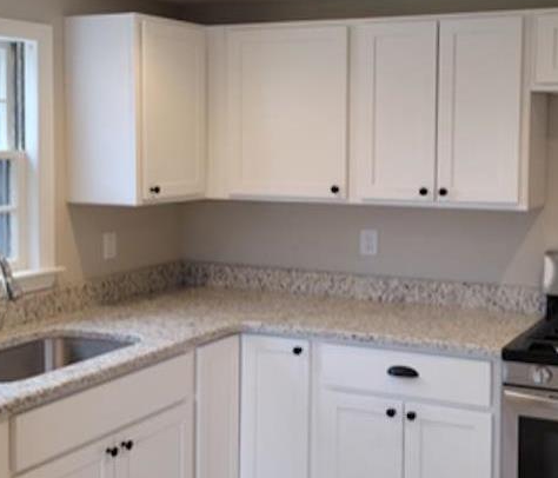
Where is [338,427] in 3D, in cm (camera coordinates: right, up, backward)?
(21, -68, -360)

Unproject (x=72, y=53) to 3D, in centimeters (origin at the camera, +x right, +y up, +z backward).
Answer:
(-77, 69, -379)

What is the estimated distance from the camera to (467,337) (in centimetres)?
342

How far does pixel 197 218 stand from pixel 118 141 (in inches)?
35.8

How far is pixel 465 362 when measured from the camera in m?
3.34

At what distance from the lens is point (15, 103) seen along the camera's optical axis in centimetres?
371

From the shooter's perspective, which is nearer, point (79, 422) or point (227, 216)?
point (79, 422)

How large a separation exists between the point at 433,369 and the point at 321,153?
995mm

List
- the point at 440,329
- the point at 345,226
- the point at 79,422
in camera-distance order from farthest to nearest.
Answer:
the point at 345,226
the point at 440,329
the point at 79,422

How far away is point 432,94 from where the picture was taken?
145 inches

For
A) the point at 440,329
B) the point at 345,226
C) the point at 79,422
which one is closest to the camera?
the point at 79,422

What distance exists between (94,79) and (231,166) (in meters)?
0.66

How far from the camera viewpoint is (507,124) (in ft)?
11.7

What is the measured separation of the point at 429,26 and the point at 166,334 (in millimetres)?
1453

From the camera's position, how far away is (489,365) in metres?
3.30

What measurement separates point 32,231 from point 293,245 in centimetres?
115

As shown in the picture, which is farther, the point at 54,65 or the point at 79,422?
the point at 54,65

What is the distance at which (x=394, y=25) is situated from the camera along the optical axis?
3720mm

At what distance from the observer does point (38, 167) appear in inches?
147

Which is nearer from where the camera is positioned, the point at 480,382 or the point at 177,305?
the point at 480,382

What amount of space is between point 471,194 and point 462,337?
1.80ft

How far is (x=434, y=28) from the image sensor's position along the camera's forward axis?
11.9 feet

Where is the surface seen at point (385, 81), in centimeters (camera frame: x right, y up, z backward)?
(40, 59, -376)
